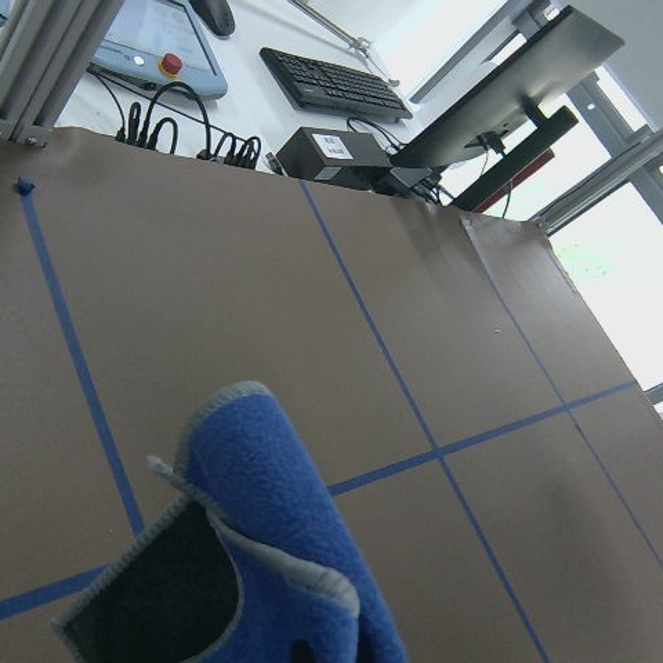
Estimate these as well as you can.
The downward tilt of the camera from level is 34 deg.
